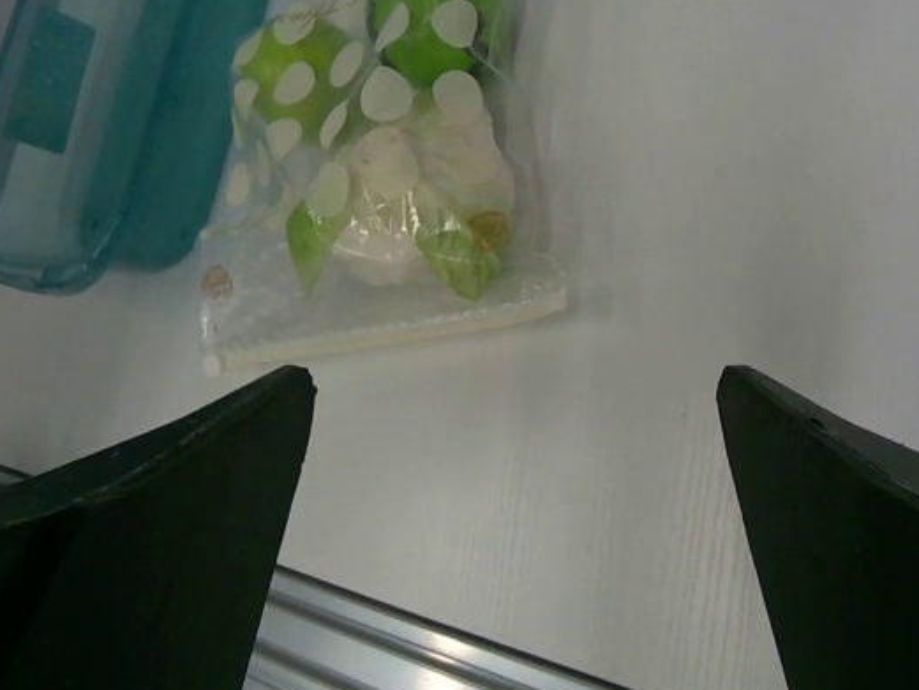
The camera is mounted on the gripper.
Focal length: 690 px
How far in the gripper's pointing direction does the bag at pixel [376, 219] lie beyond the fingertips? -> 171 mm
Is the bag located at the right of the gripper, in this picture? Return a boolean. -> False
